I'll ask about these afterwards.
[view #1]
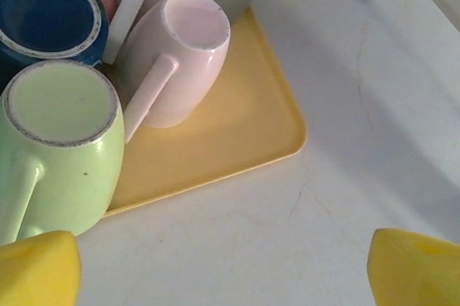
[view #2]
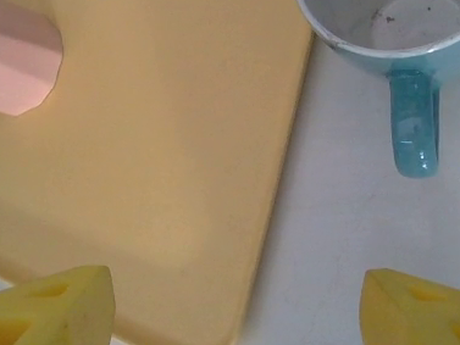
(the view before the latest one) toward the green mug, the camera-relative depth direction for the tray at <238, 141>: closer
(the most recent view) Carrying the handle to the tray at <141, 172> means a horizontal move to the left in the frame.
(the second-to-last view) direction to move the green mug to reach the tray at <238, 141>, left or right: right
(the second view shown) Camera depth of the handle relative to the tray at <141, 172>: closer.
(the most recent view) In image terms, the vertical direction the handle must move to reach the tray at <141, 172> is down.
